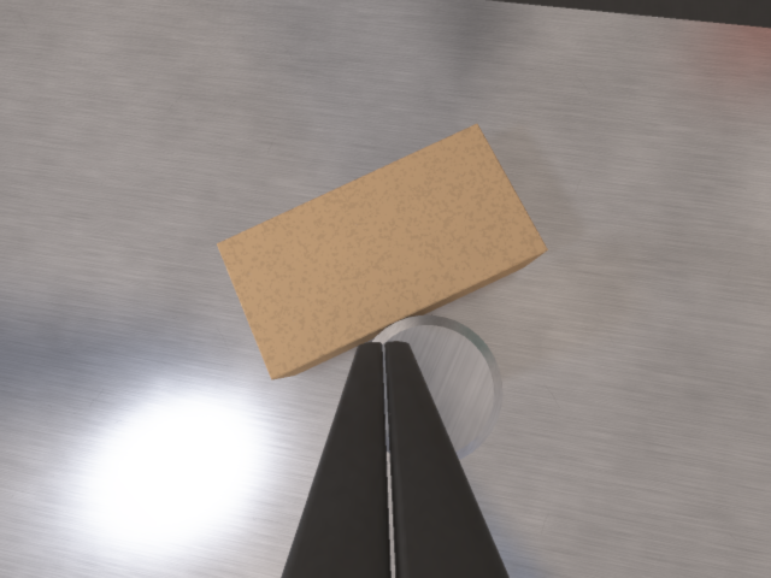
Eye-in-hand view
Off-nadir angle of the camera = 10°
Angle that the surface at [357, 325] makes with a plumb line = 90°
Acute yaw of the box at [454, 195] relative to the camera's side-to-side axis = 25°
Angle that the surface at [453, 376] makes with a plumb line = 90°
